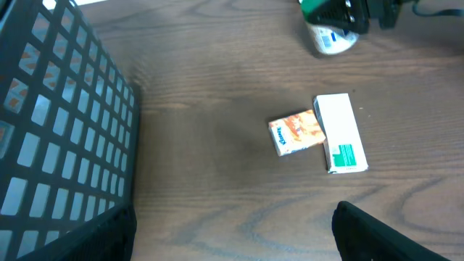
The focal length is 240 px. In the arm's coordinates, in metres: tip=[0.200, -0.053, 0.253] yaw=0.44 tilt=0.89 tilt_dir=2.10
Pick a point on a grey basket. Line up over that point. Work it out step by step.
Grey basket: pixel (69, 101)
Spot straight below the gripper: (251, 231)
Gap right in the picture ≈ -0.177 m
Gap up in the picture ≈ 0.115 m
Picture right, in the arm's axes = (cos(yaw), sin(yaw)) = (cos(0.44), sin(0.44)) = (0.905, 0.426)
Picture up, in the arm's axes = (-sin(yaw), cos(yaw)) = (-0.426, 0.905)
Move = gap right · picture right + gap up · picture up = -0.177 · (0.905, 0.426) + 0.115 · (-0.426, 0.905) = (-0.209, 0.029) m
Goal = tip + move = (0.200, -0.053) + (-0.209, 0.029) = (-0.009, -0.024) m
Distance to move = √((-0.209)² + 0.029²) = 0.211 m
Lined up to begin with (within 0.02 m)? 0.211 ≥ 0.02, so no
